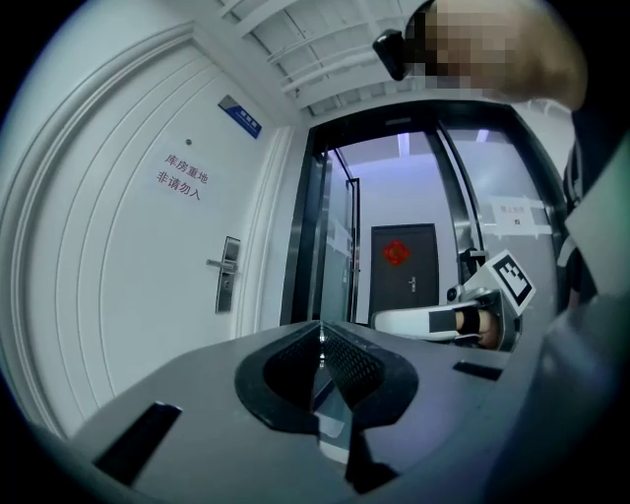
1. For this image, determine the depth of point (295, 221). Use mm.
950
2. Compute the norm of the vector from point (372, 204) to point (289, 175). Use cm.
325.4
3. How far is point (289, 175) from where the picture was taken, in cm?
94.7
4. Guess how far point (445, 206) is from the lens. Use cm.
282.6
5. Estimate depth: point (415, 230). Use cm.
305.3
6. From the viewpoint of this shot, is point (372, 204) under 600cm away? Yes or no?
yes
